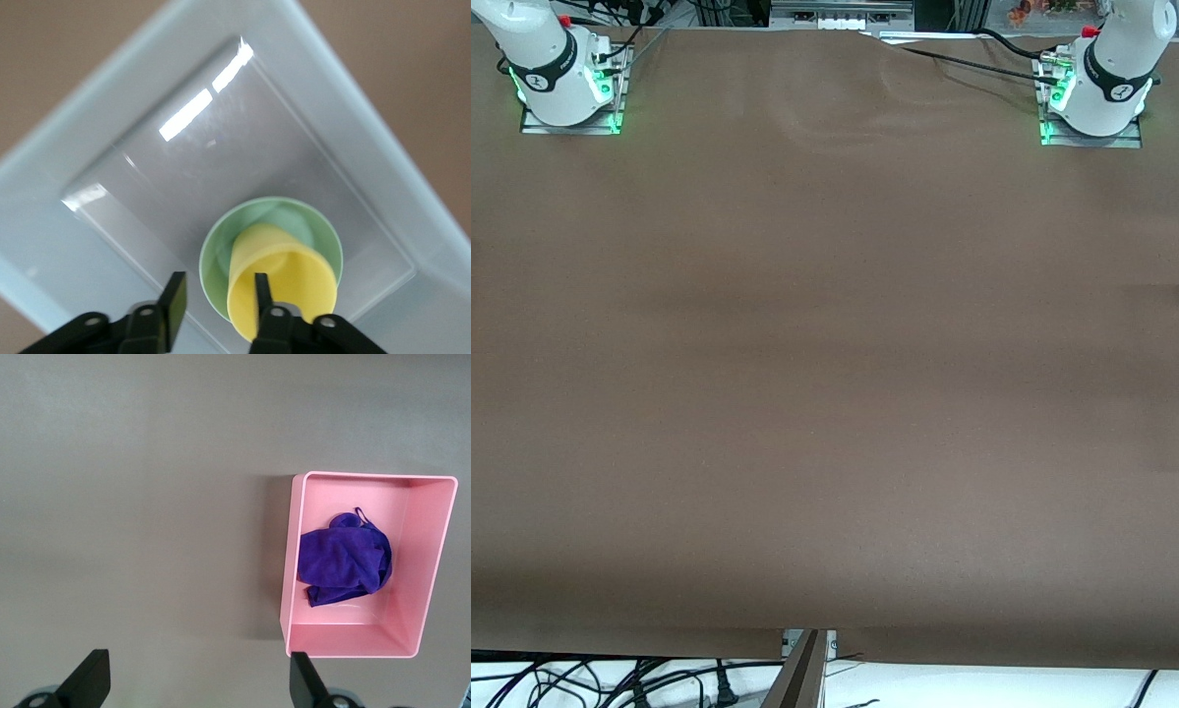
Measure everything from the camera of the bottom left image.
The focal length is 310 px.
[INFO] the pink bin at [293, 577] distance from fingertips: 0.378 m
